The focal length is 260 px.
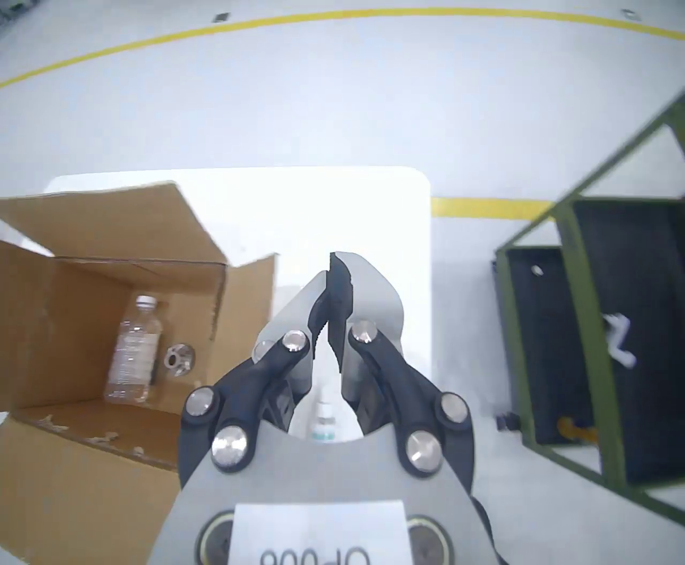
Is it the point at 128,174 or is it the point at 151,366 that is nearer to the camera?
the point at 151,366

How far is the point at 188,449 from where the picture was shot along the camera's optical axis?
62 mm

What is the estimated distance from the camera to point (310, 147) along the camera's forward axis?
4.406 feet

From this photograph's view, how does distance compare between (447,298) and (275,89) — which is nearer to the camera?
(447,298)

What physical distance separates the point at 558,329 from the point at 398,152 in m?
1.029

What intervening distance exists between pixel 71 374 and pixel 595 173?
106.6cm

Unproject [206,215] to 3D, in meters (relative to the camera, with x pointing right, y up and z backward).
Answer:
(-0.269, 0.126, -0.542)

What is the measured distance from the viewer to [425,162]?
1.247 meters

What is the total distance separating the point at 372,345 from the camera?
0.082 m

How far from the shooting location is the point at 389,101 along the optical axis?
137.9 cm

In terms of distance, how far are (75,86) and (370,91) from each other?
2220mm

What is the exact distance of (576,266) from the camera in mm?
584

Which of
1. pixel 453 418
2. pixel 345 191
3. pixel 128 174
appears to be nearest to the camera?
pixel 453 418

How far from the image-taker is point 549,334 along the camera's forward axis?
2.813 ft

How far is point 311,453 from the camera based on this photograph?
0.199 ft

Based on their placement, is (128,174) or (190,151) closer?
(128,174)

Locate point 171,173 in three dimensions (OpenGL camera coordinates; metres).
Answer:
(-0.374, 0.236, -0.583)

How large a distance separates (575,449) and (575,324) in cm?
41.3

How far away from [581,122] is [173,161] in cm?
225.0

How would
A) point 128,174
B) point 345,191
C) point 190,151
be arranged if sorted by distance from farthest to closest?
1. point 190,151
2. point 128,174
3. point 345,191

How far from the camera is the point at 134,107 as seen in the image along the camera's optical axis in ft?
5.210

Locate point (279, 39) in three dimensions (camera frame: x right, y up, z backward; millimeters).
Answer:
(-356, 1566, -1615)

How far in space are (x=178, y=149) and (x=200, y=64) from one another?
2.335 ft
